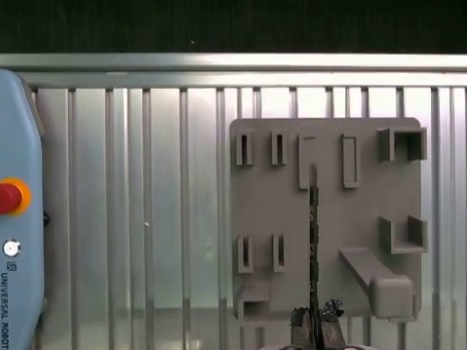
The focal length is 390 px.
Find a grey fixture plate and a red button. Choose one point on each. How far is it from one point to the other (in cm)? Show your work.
Grey fixture plate: pixel (369, 199), depth ≈ 41.8 cm
Red button: pixel (1, 199), depth ≈ 34.8 cm
Difference in the image plane ≈ 34.8 cm
Depth difference = 41.8 - 34.8 = 7.0 cm
Total distance = sqrt(difference in the image plane^2 + depth difference^2) = sqrt(34.8^2 + 7.0^2) = 35.5 cm
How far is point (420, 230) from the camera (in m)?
0.389
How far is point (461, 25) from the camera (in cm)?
130.1
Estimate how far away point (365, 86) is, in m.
0.426
